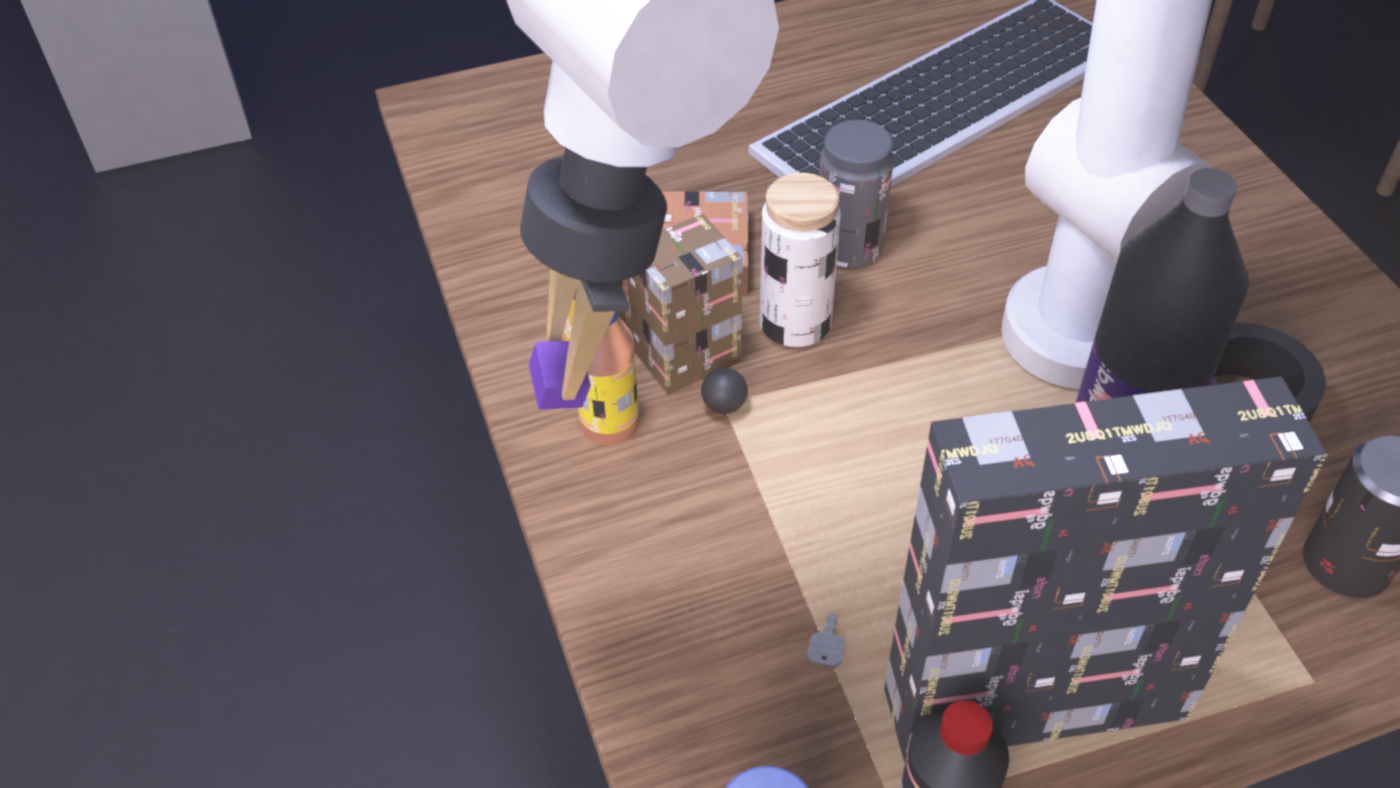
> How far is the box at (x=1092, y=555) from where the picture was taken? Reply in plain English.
Somewhere near 79.1cm.
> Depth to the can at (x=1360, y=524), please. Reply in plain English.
Close to 98.5cm.
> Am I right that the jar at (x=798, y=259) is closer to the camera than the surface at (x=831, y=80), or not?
yes
